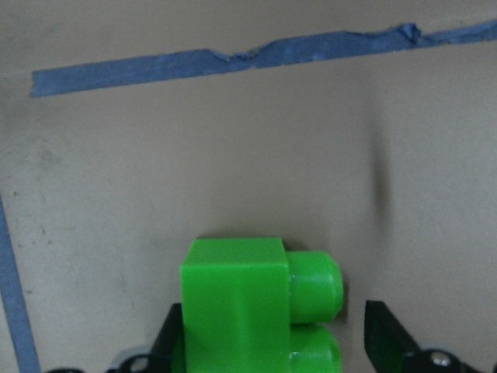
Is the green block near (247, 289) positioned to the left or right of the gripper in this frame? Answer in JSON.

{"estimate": "left"}

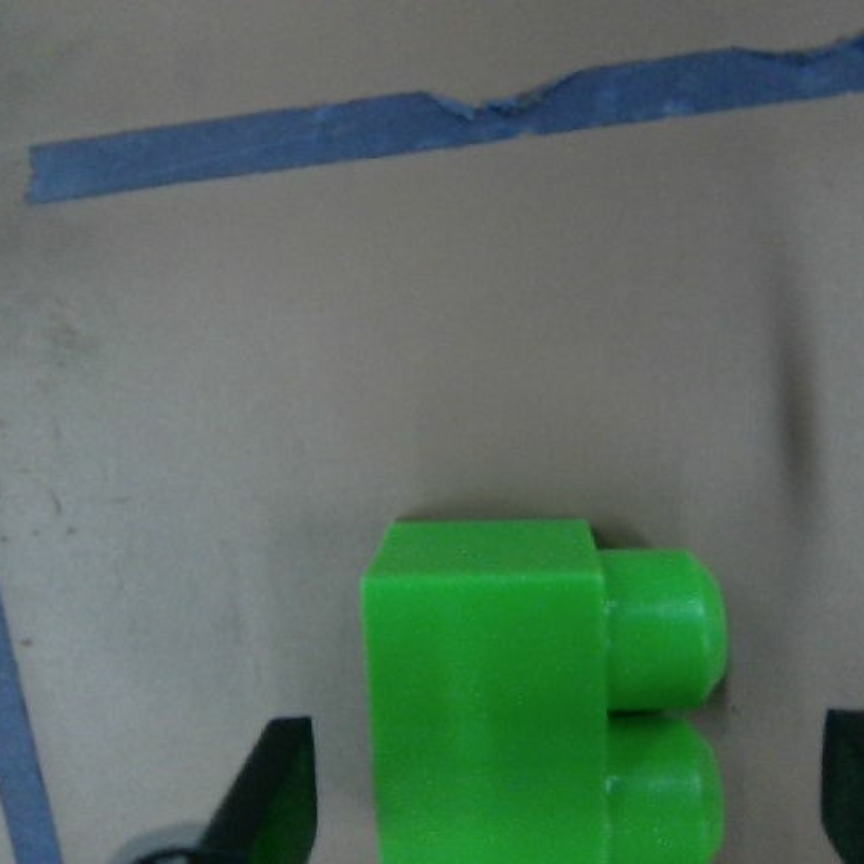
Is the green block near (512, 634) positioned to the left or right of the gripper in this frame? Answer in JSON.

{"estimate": "left"}

